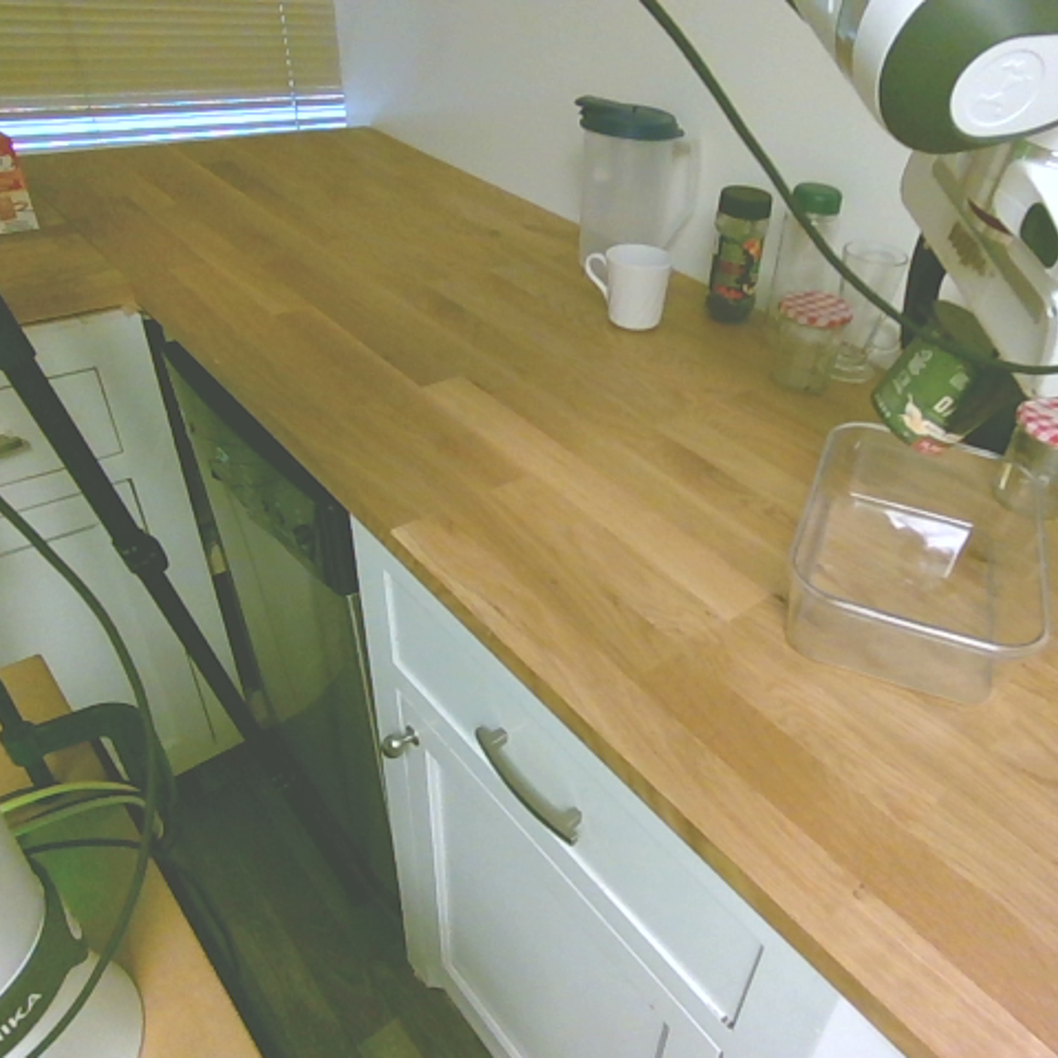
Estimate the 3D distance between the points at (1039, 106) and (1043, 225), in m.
0.080
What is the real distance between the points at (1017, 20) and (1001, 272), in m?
0.184
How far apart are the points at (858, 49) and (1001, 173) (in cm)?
11.8
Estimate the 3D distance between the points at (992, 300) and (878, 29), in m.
0.202
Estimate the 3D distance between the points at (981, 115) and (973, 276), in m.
0.172
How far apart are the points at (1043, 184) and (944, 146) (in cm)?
7.9
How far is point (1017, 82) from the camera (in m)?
0.361
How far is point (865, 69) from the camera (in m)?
0.382
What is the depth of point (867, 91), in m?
0.391
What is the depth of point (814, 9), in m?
0.415
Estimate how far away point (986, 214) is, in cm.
48.7
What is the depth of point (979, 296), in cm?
52.9
